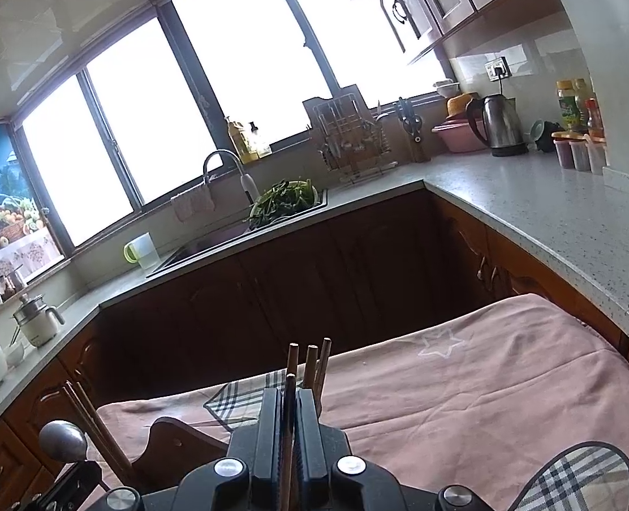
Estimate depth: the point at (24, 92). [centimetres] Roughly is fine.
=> Roughly 158 cm.
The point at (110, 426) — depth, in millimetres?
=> The point at (110, 426) sits about 479 mm away.
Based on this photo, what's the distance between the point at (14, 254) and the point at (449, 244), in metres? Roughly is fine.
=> Looks like 2.27 m.
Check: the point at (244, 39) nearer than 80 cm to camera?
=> No.
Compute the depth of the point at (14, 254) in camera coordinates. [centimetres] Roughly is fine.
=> Somewhere near 153 cm.
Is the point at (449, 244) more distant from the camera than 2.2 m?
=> No.
